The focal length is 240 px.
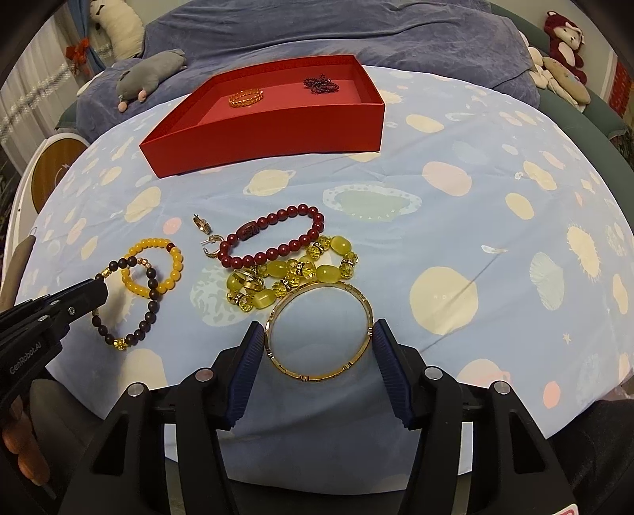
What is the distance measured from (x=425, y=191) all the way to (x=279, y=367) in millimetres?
164

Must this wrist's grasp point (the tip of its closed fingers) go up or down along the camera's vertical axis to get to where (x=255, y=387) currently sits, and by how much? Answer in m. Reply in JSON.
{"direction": "down", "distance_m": 0.028}

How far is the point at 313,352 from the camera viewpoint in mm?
125

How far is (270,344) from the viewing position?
0.129 meters

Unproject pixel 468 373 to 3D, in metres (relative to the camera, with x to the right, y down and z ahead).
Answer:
(0.083, 0.059, 0.108)

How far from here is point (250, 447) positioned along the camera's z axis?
100 mm

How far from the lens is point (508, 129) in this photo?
9.35 inches

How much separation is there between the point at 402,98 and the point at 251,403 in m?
0.386

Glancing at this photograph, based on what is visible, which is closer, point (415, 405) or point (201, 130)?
point (415, 405)

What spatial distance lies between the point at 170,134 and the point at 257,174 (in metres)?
0.099

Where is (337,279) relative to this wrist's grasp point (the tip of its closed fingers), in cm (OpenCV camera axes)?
(1.0, -2.9, 1.3)

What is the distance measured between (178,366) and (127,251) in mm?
128

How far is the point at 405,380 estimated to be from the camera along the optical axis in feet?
0.246

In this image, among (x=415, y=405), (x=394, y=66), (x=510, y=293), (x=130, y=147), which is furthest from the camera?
(x=394, y=66)

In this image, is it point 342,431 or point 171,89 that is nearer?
point 342,431

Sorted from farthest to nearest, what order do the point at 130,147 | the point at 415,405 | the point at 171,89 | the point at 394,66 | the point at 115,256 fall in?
the point at 171,89 → the point at 394,66 → the point at 130,147 → the point at 115,256 → the point at 415,405

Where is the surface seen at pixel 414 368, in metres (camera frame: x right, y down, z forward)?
(0.036, 0.038, 0.081)

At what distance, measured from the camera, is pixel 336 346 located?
0.126 m

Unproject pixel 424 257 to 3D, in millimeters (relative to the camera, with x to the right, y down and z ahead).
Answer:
(68, -6, 147)

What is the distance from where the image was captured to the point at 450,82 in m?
0.334

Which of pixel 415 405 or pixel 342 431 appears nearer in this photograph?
pixel 415 405

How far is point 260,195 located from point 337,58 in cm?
30.1

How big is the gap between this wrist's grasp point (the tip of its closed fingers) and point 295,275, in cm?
3.8

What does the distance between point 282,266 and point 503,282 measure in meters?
0.146

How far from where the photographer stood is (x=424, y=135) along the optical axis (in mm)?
219

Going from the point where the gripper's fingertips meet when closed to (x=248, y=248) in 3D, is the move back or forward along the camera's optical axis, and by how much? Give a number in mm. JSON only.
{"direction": "forward", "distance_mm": 34}

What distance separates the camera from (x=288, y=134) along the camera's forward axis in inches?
7.48
